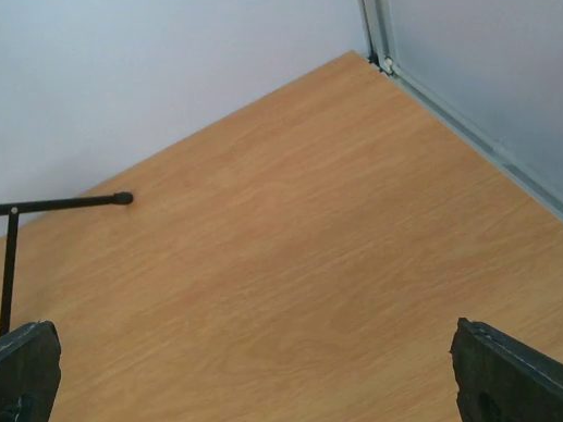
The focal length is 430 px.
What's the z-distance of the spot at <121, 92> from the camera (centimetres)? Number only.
55

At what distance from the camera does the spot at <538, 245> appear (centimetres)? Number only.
36

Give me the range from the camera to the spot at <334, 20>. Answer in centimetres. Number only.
59

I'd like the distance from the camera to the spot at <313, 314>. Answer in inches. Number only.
15

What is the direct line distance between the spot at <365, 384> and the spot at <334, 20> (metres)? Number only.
0.47

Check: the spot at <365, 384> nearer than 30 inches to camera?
Yes.

